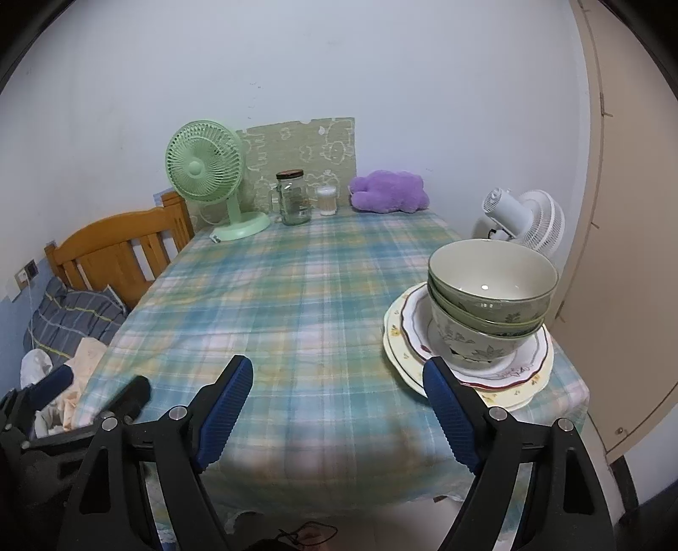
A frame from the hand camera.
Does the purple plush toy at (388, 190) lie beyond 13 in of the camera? Yes.
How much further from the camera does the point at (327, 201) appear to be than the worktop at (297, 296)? 11.1 in.
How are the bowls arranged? Stacked inside one another
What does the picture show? Black and blue robot grippers face a cloth-covered table holding stacked bowls on plates, a green fan, a glass jar and a fluffy purple object, with a white fan behind it.
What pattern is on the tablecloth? Plaid checks
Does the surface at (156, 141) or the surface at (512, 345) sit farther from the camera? The surface at (156, 141).
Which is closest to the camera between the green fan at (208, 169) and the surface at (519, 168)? The green fan at (208, 169).
